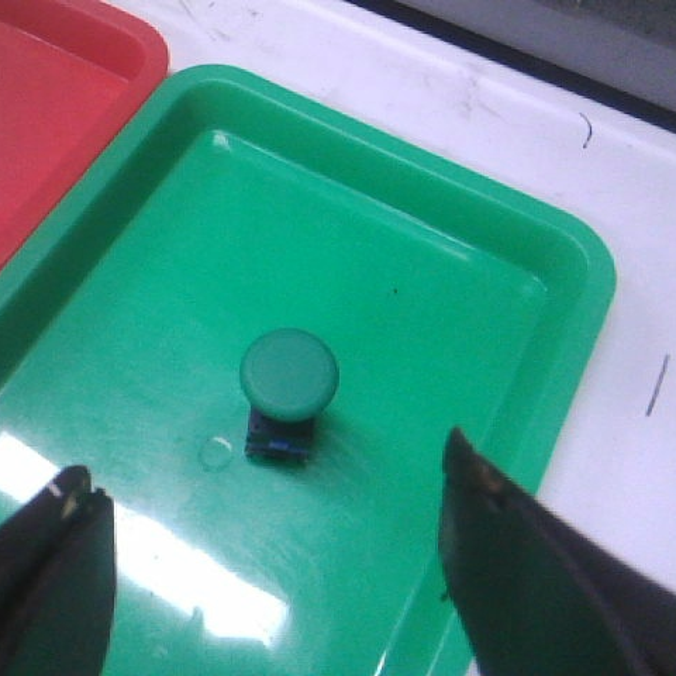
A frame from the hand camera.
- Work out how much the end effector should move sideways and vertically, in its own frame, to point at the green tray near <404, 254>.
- right by 7.4 cm / down by 2.7 cm
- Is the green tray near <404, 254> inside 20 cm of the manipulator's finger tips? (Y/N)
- N
